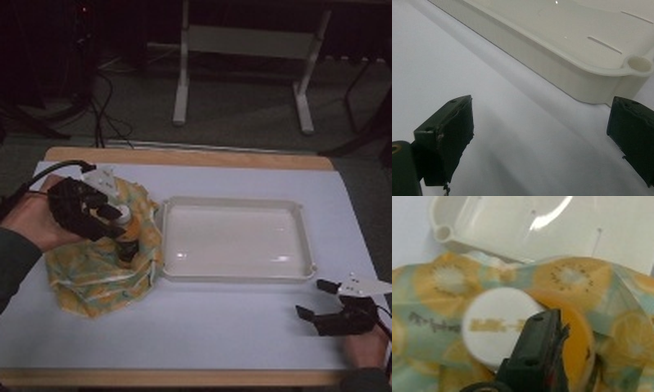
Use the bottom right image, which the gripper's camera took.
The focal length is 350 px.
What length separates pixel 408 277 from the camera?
220 millimetres

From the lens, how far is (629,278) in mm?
187

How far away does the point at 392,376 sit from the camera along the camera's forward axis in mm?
220

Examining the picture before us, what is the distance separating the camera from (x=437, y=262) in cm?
21.7

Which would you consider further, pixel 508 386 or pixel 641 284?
pixel 641 284

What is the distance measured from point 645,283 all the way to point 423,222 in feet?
0.79

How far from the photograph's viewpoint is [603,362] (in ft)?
0.65

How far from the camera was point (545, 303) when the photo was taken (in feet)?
0.61

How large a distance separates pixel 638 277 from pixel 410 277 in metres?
0.13

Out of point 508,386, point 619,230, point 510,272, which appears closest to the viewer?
point 508,386

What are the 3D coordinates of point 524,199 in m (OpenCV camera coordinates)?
(0.003, -0.086, 0.336)

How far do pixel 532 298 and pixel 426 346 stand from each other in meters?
0.07

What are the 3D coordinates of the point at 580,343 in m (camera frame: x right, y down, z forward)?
(0.028, 0.024, 0.167)

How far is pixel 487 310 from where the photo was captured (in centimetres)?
18.4

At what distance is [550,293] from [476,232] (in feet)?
0.54

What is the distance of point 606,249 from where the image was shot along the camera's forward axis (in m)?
0.30

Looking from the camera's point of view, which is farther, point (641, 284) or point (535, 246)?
point (535, 246)

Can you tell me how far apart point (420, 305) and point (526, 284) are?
62 mm

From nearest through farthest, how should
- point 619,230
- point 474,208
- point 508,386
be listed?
1. point 508,386
2. point 619,230
3. point 474,208

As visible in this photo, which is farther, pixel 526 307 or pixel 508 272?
pixel 508 272

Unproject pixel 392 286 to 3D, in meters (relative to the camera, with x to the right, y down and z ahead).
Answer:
(-0.075, -0.003, 0.220)

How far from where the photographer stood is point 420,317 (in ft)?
0.69

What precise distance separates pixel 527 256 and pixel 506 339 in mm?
154
